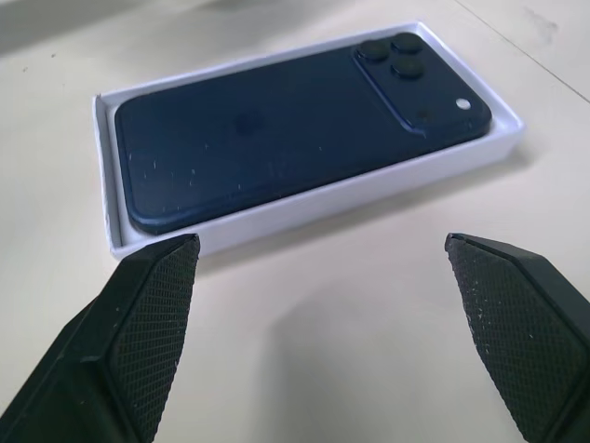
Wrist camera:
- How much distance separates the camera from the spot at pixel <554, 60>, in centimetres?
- 23.2 centimetres.
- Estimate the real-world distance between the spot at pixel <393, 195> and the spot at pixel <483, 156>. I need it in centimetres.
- 4.7 centimetres.
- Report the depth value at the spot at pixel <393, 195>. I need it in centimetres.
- 17.1 centimetres.
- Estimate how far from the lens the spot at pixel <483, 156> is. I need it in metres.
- 0.173 metres.
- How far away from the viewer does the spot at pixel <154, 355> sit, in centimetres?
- 6.9 centimetres.
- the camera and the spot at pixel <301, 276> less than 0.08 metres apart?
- No.
